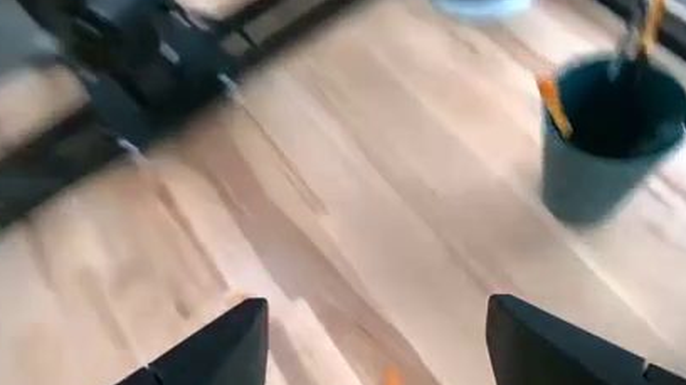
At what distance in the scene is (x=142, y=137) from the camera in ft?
1.628

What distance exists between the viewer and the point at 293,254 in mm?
428

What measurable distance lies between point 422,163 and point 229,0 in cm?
28.0

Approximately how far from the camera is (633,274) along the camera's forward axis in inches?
14.84

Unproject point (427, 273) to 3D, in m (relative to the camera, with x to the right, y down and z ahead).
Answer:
(0.063, 0.060, 0.402)

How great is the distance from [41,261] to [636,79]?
48.0 centimetres

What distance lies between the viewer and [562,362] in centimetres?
7.6

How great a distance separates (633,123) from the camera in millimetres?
352

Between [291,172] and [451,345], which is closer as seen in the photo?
[451,345]

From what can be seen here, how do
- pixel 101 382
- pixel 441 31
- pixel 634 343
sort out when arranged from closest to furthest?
pixel 634 343, pixel 101 382, pixel 441 31

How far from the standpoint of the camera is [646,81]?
33.7cm

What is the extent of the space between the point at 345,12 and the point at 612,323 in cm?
37.0

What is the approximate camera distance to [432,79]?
0.489 meters

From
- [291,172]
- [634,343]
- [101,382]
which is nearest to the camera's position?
[634,343]

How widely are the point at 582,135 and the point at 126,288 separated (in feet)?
1.200

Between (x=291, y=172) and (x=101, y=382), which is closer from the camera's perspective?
(x=101, y=382)

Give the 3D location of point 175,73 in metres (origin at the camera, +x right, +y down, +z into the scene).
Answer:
(-0.150, -0.107, 0.491)

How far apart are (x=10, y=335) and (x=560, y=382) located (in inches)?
18.91

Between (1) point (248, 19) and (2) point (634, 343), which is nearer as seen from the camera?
(2) point (634, 343)

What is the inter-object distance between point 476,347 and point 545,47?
0.272 m

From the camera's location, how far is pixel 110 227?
1.544ft

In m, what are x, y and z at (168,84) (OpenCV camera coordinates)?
(-0.156, -0.096, 0.490)

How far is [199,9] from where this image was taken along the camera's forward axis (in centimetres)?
57.0
